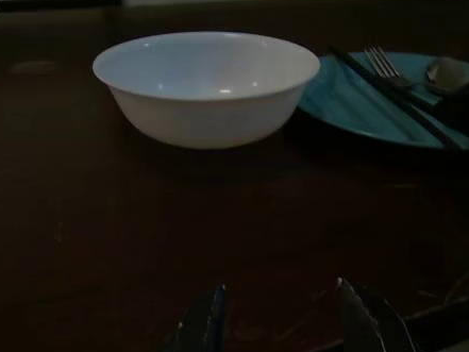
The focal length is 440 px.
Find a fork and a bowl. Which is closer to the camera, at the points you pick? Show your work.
Fork: pixel (384, 68), depth ≈ 39.5 cm
Bowl: pixel (195, 89), depth ≈ 34.2 cm
Compare the depths: 34.2 < 39.5
Answer: bowl
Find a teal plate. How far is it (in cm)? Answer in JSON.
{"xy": [339, 98], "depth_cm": 35.7}
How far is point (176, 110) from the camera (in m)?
0.237
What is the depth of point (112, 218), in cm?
23.3
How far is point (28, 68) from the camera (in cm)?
43.1
